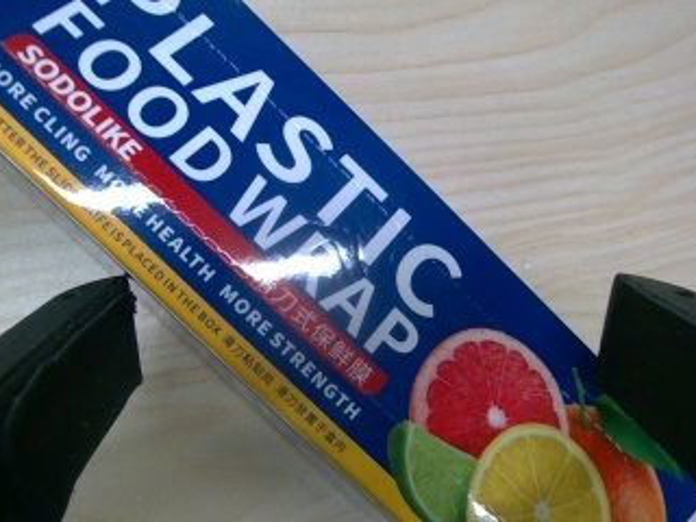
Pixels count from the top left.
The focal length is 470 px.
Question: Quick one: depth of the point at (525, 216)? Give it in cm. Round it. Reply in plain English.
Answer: Looking through the camera, the point at (525, 216) is about 16 cm away.

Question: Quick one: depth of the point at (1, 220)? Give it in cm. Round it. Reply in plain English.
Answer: Looking through the camera, the point at (1, 220) is about 11 cm away.

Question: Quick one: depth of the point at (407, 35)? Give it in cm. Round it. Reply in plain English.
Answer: Looking through the camera, the point at (407, 35) is about 16 cm away.

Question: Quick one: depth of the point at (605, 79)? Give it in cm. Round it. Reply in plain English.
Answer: Looking through the camera, the point at (605, 79) is about 18 cm away.

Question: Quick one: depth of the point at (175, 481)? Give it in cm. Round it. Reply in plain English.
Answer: Looking through the camera, the point at (175, 481) is about 12 cm away.

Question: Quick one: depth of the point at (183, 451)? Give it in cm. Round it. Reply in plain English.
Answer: Looking through the camera, the point at (183, 451) is about 12 cm away.

